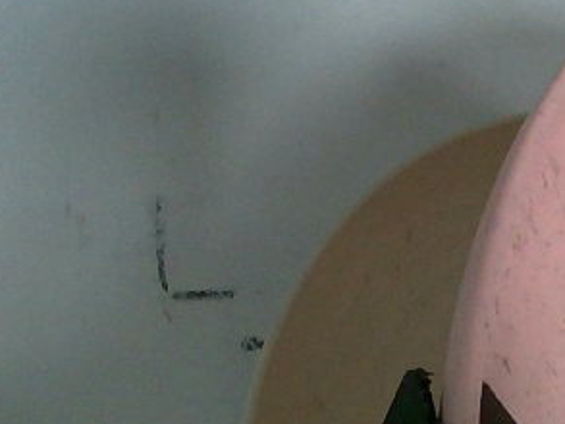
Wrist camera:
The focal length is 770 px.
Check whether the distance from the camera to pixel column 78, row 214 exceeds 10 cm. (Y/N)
Y
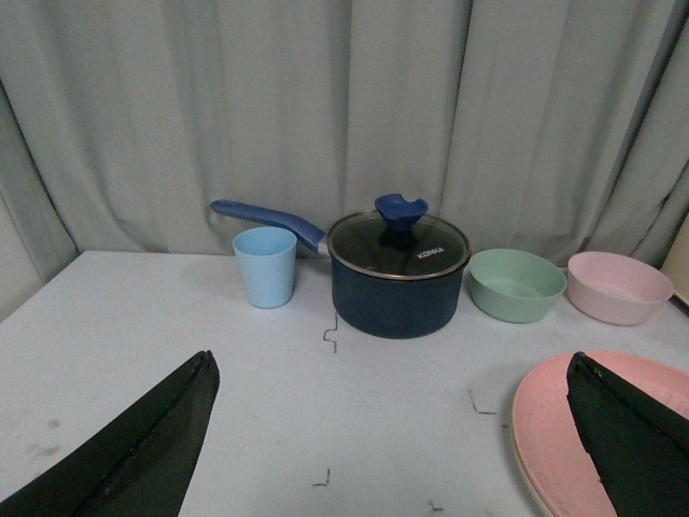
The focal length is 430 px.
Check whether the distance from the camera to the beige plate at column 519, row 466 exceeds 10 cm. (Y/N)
Y
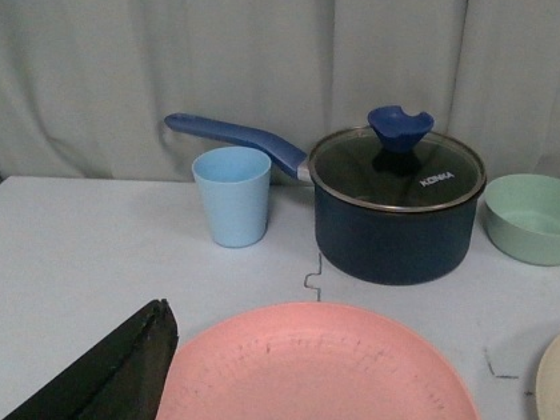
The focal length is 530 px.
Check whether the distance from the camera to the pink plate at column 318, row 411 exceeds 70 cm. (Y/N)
N
